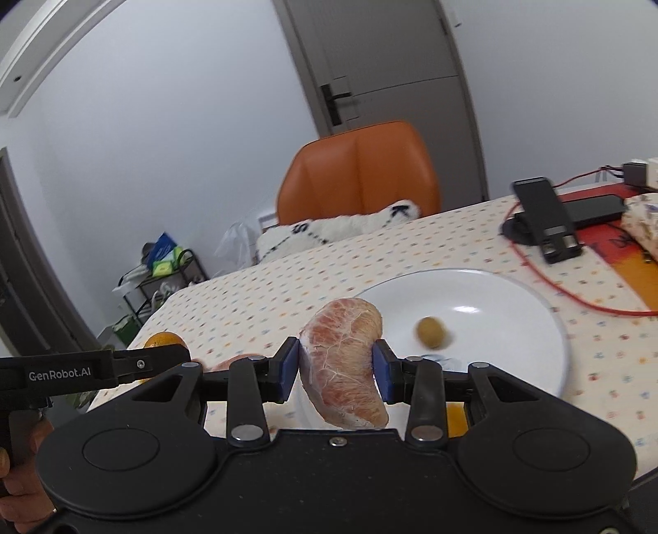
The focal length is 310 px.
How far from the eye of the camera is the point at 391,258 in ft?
1.398

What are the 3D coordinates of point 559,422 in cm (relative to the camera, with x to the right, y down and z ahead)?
(5.0, 3.4, 5.0)

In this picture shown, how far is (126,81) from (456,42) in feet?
6.507

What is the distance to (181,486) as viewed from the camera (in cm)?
3.7

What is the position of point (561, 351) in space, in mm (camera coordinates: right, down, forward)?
(151, 54, 162)

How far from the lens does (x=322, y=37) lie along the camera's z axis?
127.6cm

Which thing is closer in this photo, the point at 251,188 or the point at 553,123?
the point at 553,123

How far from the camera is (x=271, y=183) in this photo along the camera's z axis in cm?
168.6

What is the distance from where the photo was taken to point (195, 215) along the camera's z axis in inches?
69.32

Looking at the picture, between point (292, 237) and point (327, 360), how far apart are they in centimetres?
70.2

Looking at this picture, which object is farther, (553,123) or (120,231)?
(120,231)

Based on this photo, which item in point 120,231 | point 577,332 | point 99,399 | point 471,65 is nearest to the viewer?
point 577,332

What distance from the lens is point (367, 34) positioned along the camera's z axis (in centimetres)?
126.6

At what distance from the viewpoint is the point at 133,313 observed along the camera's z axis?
185.9 centimetres

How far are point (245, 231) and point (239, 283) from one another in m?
1.171

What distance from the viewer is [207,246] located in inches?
73.44

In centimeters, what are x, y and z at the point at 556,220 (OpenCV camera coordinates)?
(27.0, -6.3, 30.7)

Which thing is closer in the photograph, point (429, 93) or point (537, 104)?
point (537, 104)

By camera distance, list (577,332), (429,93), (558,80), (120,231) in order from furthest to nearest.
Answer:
1. (120,231)
2. (429,93)
3. (558,80)
4. (577,332)

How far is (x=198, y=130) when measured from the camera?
151.2cm

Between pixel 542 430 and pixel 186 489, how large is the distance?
71mm

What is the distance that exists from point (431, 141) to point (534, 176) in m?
0.648

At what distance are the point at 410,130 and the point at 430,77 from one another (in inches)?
40.95
